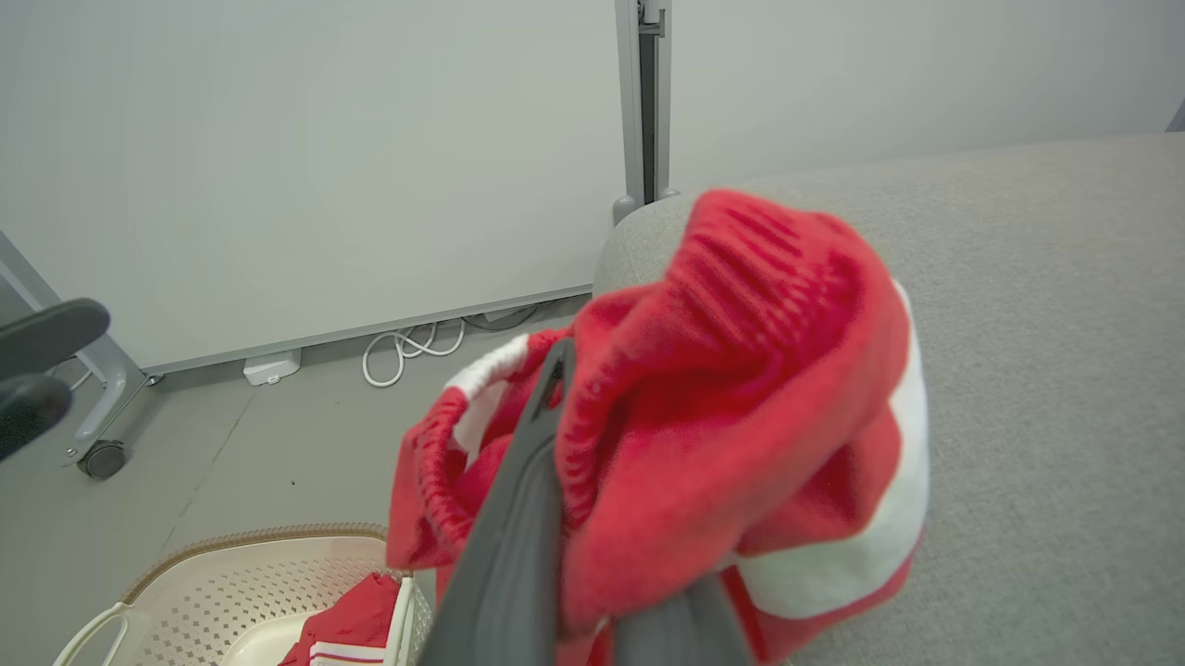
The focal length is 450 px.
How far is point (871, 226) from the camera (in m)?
0.350
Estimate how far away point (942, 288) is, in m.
0.283
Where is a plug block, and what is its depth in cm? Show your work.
Location: (272, 366)
Endpoints: (244, 374), (300, 363)
Size in the image = √((300 − 244)² + (374 − 363)²) = 57 px
Real size ≈ 10.1 cm
Distance = focal length × real size ÷ size in the image = 450 × 10.1 ÷ 57 = 79.7 cm
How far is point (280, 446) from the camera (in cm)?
72.3
